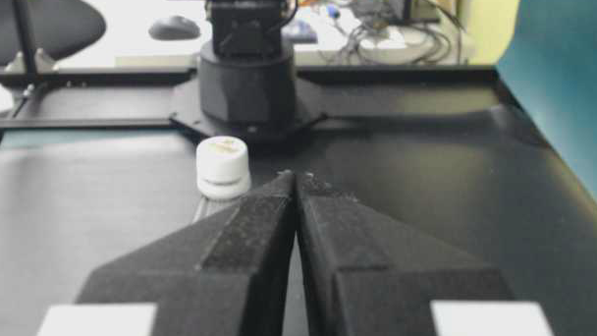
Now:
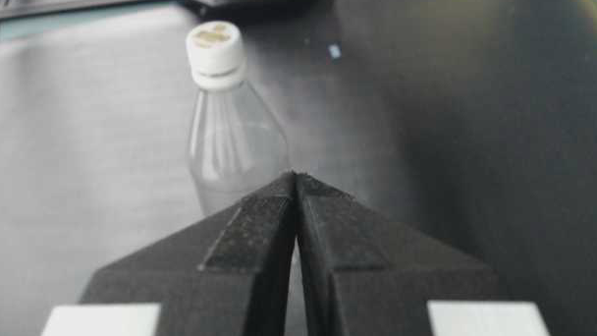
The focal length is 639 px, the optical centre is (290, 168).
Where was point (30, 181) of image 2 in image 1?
[10, 282]
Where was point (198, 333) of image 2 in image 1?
on the gripper
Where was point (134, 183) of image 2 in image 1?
hidden
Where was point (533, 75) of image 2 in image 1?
[511, 229]
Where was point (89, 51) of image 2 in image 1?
[88, 166]
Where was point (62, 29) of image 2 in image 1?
[65, 144]
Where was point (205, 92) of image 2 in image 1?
[206, 200]
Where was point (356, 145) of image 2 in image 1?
hidden
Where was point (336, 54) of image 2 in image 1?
hidden
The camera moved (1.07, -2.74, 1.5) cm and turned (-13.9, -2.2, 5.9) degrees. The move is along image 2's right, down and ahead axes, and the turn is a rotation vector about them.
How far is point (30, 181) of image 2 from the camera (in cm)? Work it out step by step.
Same point in image 1: (10, 282)
Lens distortion: small
Corrected for the turn = (10, 282) rotated by (13.9, 2.2, -5.9) degrees = (48, 151)
Shift in y = 151 − 181 = -30 px
Pixels from centre = 151 − 168 = -17 px
Depth = (focal length × move down − pixels from centre × move ahead) ÷ shift = (639 × (-2.74) − (-17) × 1.5) ÷ (-30) = (-1750.86 − (-25.5)) ÷ (-30) = -1725.36 ÷ (-30) = 57.5 cm
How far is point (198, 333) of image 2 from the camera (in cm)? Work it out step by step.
Same point in image 1: it moves with the camera, so can't triangulate
Estimated depth ≈ 7.8 cm
